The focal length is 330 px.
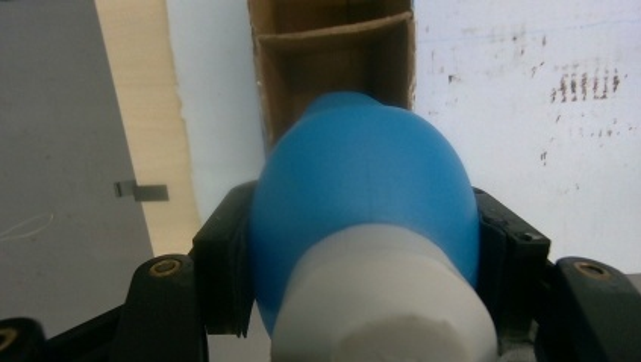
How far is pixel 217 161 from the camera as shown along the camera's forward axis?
40.3 cm

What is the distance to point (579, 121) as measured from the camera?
370 mm

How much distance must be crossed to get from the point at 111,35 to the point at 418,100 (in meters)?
0.36

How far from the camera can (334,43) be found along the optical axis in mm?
264

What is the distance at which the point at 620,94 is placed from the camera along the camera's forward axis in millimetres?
362

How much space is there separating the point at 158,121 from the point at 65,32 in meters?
0.85

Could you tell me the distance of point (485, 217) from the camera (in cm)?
8.5

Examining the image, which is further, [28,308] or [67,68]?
[28,308]

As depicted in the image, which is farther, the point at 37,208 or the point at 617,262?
the point at 37,208

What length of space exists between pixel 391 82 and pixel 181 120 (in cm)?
26.2

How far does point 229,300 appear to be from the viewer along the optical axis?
7.4 centimetres

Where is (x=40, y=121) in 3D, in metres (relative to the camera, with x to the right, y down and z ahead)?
(-0.870, -0.183, 1.016)

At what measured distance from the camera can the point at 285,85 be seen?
0.32 meters

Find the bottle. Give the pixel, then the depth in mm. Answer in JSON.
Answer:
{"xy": [364, 200], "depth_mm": 70}

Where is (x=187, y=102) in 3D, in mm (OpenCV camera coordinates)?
(-156, -92, 386)

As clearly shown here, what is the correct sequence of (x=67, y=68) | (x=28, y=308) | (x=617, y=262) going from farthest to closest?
(x=28, y=308) → (x=67, y=68) → (x=617, y=262)

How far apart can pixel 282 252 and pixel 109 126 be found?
1.15m

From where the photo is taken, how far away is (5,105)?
100.5 cm
